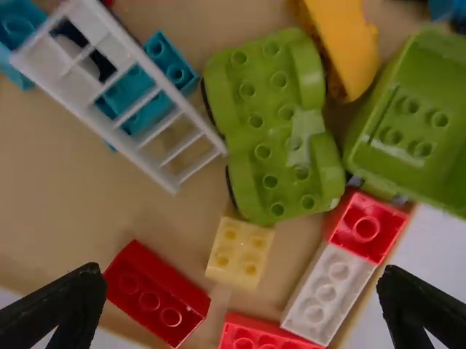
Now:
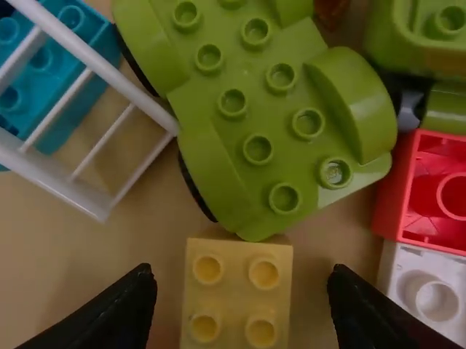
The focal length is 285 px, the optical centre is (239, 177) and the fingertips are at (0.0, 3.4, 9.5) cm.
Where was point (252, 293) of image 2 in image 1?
[249, 250]
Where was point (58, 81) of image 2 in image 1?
[160, 110]
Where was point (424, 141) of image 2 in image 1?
[358, 197]
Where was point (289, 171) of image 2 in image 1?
[284, 195]
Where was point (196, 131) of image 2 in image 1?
[238, 161]
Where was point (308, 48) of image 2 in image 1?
[314, 127]
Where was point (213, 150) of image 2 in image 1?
[246, 175]
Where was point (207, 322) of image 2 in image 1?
[223, 259]
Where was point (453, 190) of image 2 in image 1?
[364, 225]
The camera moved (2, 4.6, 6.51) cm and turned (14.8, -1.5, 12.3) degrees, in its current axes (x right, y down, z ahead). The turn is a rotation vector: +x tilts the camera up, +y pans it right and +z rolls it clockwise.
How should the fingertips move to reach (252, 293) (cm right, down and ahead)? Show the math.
Match in image 1: (249, 250)
Lens distortion: small
With the camera's turn undone = (249, 250) rotated by (-14.8, 1.5, -12.3) degrees = (283, 330)
Parallax in y = 330 - 293 = 37 px
Pixels from centre = 330 - 177 = 153 px
Depth = (focal length * move down - pixels from centre * move ahead) / parallax = (285 * 4.6 - 153 * 6.51) / 37 = (1311 - 996.03) / 37 = 314.97 / 37 = 8.5 cm
Right of the camera = (x - centre x) * depth / focal length = (252 - 239) * 8.5 / 285 = 0.4 cm
Down from the camera = (y - centre y) * depth / focal length = (293 - 177) * 8.5 / 285 = 3.5 cm
Offset = (right, down, depth) - fingertips = (0.4, 3.5, 8.5) - (0.0, 3.4, 9.5) = (0.4, 0.1, -1.0) cm
Between the fingers? yes
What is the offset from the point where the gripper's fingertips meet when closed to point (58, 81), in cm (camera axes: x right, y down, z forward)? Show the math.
Match in image 1: (160, 110)
Lens distortion: small
With the camera's turn undone = (160, 110) rotated by (-14.8, 1.5, -12.3) degrees = (165, 201)
Parallax in y = 201 - 81 = 120 px
Pixels from centre = 201 - 177 = 24 px
Depth = (focal length * move down - pixels from centre * move ahead) / parallax = (285 * 4.6 - 24 * 6.51) / 120 = (1311 - 156.24) / 120 = 1154.76 / 120 = 9.6 cm
Right of the camera = (x - centre x) * depth / focal length = (58 - 239) * 9.6 / 285 = -6.1 cm
Down from the camera = (y - centre y) * depth / focal length = (81 - 177) * 9.6 / 285 = -3.2 cm
Offset = (right, down, depth) - fingertips = (-6.1, -3.2, 9.6) - (0.0, 3.4, 9.5) = (-6.1, -6.6, 0.1) cm
Between the fingers? no
